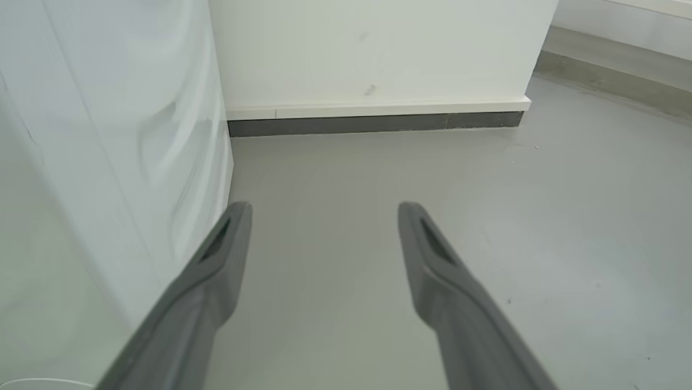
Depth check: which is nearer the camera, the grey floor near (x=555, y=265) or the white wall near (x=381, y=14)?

Closer: the grey floor

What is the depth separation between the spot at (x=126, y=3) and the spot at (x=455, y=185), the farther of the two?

500 millimetres farther.

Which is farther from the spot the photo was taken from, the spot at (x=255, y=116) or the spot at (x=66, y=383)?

The spot at (x=255, y=116), by depth.

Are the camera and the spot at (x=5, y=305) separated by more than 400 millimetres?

nope

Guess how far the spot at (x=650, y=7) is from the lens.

It's 1157 millimetres away.

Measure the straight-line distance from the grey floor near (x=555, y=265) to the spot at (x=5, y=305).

Close to 695 millimetres.

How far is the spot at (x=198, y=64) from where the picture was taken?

Roughly 509 millimetres from the viewpoint.

